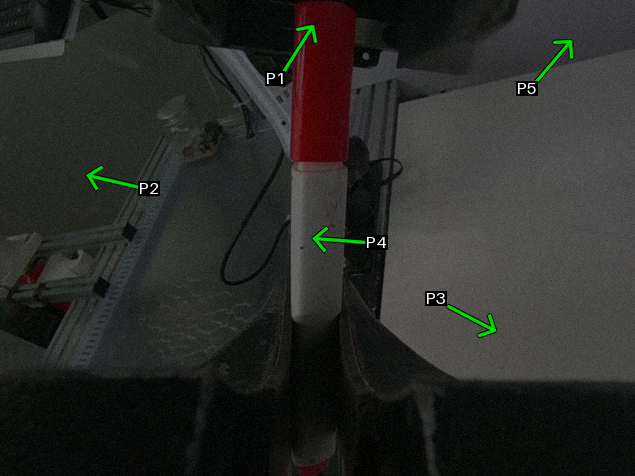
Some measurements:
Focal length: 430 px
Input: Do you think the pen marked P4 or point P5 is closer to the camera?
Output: The pen marked P4.
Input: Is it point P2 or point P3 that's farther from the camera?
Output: Point P2.
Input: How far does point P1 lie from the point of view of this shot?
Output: 9.5 centimetres.
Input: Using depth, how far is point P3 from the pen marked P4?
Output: 40.8 centimetres.
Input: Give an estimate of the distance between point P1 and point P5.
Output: 75.2 centimetres.
